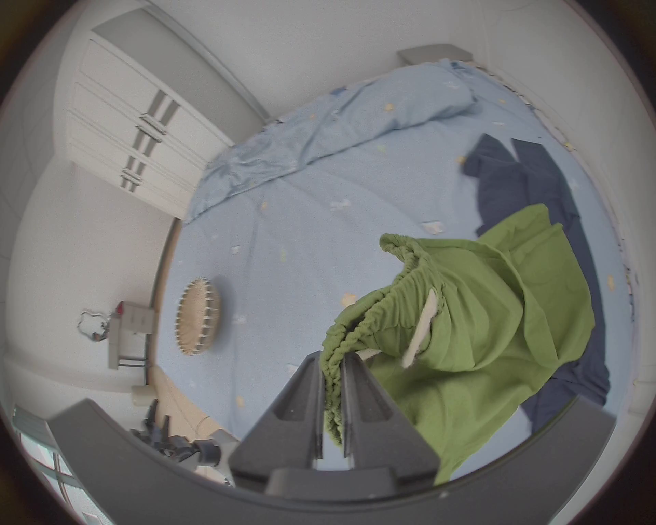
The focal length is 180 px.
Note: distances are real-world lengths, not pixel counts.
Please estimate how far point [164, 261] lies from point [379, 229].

It's about 3.469 m.

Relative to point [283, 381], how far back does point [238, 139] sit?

That's about 0.664 m.

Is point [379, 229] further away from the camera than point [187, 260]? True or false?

false

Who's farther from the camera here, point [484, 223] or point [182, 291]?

Point [182, 291], by depth.

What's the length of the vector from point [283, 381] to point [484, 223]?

Straight line: 0.542 m.

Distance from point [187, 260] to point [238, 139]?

~0.896 m

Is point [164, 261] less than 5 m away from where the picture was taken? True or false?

true

